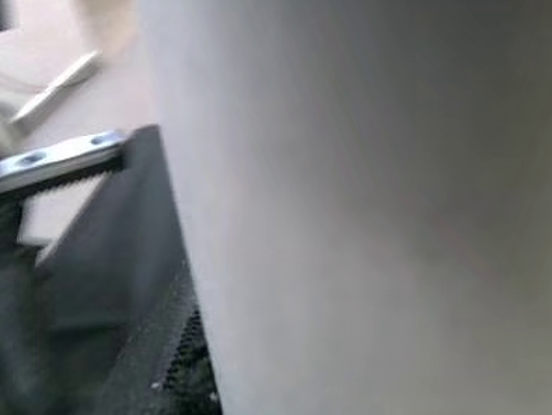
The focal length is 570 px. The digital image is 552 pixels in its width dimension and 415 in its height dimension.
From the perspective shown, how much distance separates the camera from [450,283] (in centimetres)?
4.5

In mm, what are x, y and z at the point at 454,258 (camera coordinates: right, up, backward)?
(14, -4, -44)

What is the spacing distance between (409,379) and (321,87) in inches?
1.14

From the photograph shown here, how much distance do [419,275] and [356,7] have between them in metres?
0.02

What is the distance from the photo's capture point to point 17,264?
0.20m

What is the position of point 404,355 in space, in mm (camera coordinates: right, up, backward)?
(11, -13, -51)

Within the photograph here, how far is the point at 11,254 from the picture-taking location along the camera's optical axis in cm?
19.7

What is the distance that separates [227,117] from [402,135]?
0.01m

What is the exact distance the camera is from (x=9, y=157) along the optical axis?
0.20m

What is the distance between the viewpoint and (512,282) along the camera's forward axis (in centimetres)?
4.4

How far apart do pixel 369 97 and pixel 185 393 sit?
0.135 ft

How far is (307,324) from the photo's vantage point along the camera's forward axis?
0.05 m

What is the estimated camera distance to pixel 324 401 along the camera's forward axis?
0.185 ft

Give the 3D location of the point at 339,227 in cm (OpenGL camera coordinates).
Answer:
(0.5, -0.2, -4.4)

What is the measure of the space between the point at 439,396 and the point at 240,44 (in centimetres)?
3.7

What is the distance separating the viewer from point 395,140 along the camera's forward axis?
3.9cm

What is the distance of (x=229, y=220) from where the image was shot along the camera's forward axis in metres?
0.05

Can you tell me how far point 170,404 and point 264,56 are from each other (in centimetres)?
4.1
